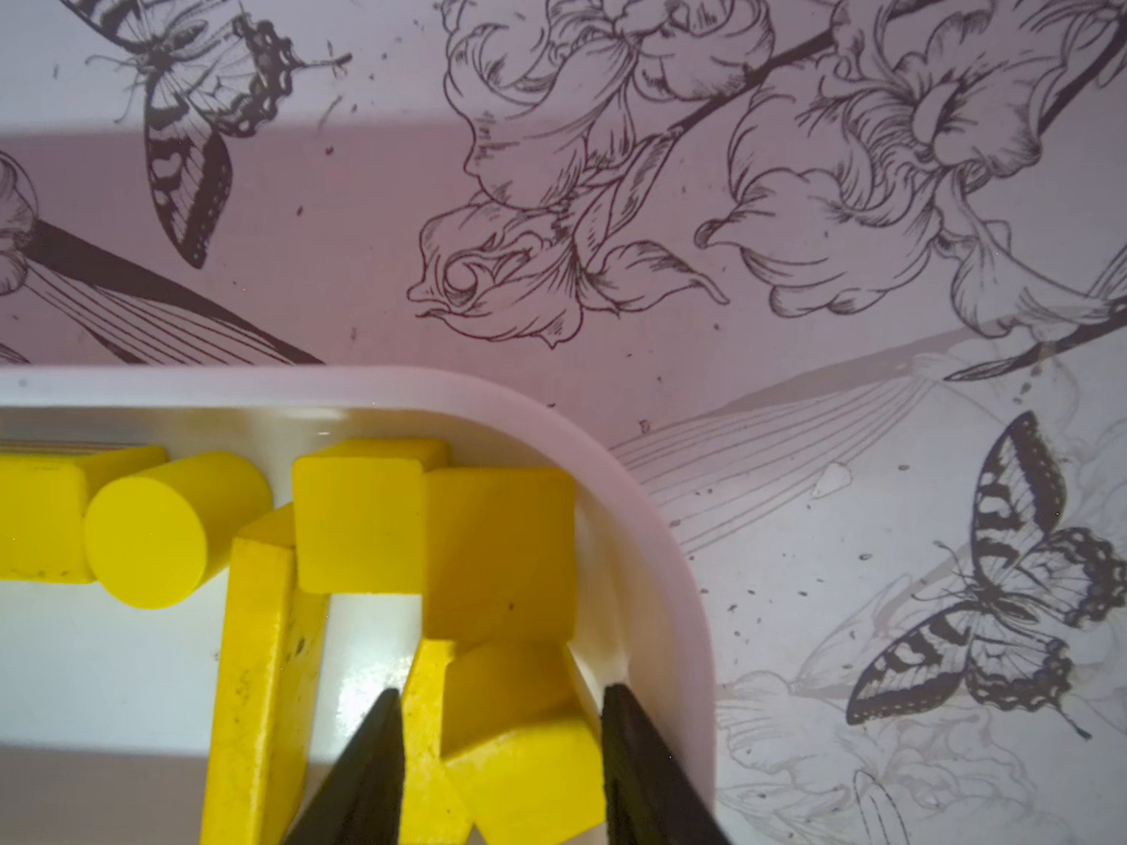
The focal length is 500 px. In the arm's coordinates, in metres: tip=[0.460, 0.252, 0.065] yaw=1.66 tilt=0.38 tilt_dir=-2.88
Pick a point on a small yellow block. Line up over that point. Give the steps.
Small yellow block: pixel (502, 592)
Where the gripper would land: (504, 715)
Gap right in the image ~ 0.000 m
Gap up in the image ~ 0.022 m
Image right, in the arm's axes = (cos(yaw), sin(yaw)) = (cos(1.66), sin(1.66)) = (-0.089, 0.996)
Image up, in the arm's axes = (-sin(yaw), cos(yaw)) = (-0.996, -0.089)
Move = gap right * image right + gap up * image up = 0.000 * (-0.089, 0.996) + 0.022 * (-0.996, -0.089) = (-0.022, -0.002) m
Goal = tip + move = (0.460, 0.252) + (-0.022, -0.002) = (0.438, 0.250) m
Length of the move = sqrt((-0.022)**2 + (-0.002)**2) = 0.022 m
Lined up before the move (within 0.02 m)? 0.022 >= 0.02, so no
